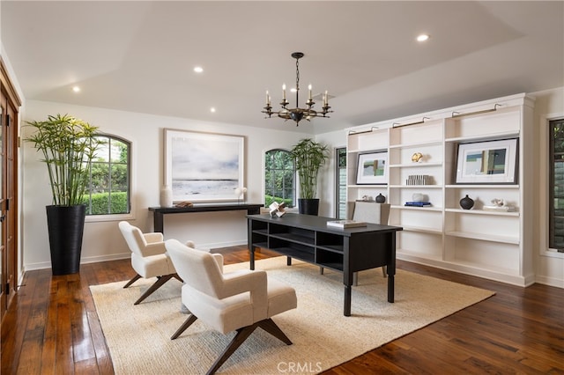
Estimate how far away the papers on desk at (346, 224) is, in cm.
335.6
